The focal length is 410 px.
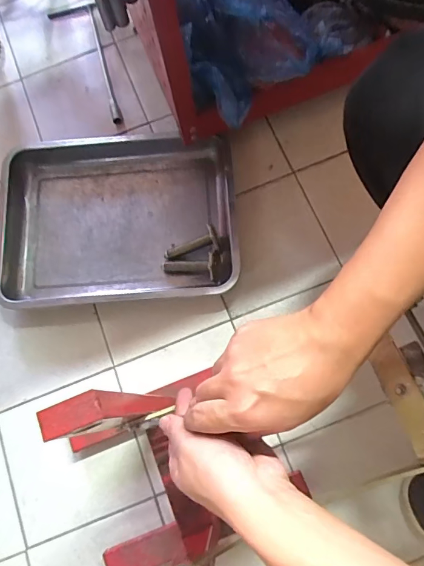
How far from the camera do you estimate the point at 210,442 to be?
11.30 inches

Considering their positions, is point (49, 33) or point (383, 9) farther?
point (49, 33)

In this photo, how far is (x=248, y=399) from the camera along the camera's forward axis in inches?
10.57

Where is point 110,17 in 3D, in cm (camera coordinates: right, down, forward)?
(-11.6, -30.4, 48.0)

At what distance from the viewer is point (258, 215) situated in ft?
2.261

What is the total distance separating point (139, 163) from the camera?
0.717m

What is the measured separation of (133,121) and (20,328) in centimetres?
40.4

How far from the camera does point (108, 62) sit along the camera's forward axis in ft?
2.500

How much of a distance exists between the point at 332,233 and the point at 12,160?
536 mm

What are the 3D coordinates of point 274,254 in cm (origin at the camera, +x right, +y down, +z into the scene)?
(10.3, -4.6, 67.5)

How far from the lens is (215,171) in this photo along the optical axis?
27.85 inches

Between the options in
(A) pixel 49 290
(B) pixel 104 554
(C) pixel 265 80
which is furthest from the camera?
(A) pixel 49 290

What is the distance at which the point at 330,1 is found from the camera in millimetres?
671

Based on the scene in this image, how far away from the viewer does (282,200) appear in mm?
690

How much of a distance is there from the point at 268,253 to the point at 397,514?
42.5 centimetres

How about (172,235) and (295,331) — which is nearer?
(295,331)

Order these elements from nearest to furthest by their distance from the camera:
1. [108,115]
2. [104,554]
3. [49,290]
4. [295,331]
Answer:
[295,331] → [104,554] → [49,290] → [108,115]

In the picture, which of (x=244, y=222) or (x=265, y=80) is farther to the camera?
(x=244, y=222)

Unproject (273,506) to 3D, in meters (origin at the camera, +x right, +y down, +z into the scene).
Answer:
(0.039, 0.141, 0.255)

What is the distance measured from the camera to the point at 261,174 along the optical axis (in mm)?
740

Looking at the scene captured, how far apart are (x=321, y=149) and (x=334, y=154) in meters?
0.025

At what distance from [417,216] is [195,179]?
50.2cm

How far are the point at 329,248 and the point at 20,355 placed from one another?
520mm
